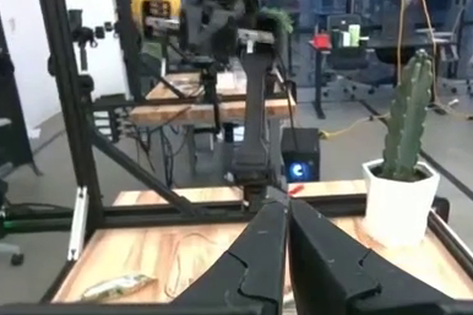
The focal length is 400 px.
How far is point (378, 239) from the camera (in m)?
0.800
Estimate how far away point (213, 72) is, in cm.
186.9
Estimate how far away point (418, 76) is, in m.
0.687
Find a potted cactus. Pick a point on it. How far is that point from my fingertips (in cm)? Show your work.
Where the fingertips would meet: at (294, 219), depth: about 10.9 cm
Potted cactus: at (402, 182), depth: about 72.6 cm
Forward = object depth - fingertip depth = 72.6 - 10.9 = 61.7 cm
Right of the fingertips: about 25.8 cm
Down from the fingertips: about 3.6 cm
Distance = sqrt(forward^2 + right^2 + down^2) = sqrt(61.7^2 + 25.8^2 + 3.6^2) = 67.0 cm
